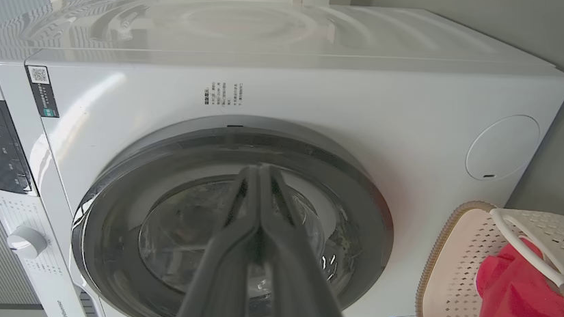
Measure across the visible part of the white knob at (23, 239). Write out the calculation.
True size ≈ 4.9 cm
Edge pixels: (14, 230), (38, 254)
Size in pixels = √((38 - 14)² + (254 - 230)²) = 34 px
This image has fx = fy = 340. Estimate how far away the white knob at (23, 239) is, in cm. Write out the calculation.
Depth = focal length × true size / size in pixels = 340 × 4.9 / 34 = 49.0 cm
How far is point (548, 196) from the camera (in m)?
0.427
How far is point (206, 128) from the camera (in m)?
0.366
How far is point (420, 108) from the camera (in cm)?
39.6
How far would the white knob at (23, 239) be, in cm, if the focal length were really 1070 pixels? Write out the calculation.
Depth = focal length × true size / size in pixels = 1070 × 4.9 / 34 = 154.2 cm
